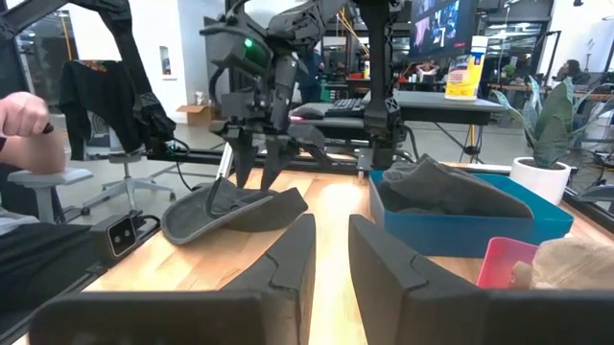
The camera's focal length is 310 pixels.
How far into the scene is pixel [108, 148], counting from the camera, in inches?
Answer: About 84.0 inches.
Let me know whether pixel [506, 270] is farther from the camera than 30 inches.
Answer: no
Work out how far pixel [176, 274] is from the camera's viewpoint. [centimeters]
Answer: Approximately 39.7 centimeters.
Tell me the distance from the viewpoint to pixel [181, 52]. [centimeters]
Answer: 466.2 centimeters from the camera.
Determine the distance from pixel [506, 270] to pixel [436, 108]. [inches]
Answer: approx 30.0 inches
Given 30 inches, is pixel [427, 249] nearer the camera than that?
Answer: yes
